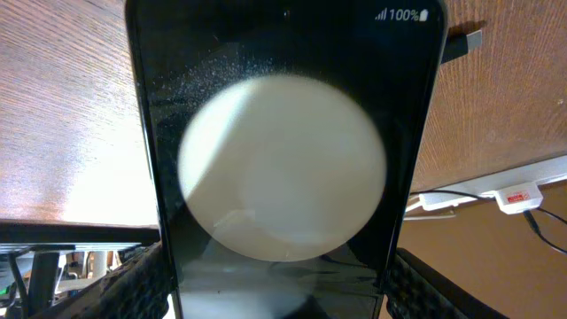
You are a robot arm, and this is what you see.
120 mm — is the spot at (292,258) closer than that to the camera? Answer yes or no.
yes

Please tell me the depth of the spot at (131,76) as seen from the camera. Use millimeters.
Its depth is about 129 mm.

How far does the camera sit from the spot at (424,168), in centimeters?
I'd estimate 34.4 cm.

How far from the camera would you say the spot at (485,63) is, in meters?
That's 0.161 m.

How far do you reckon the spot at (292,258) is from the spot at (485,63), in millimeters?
approx 159 mm

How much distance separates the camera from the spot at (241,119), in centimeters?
About 6.7 cm from the camera.

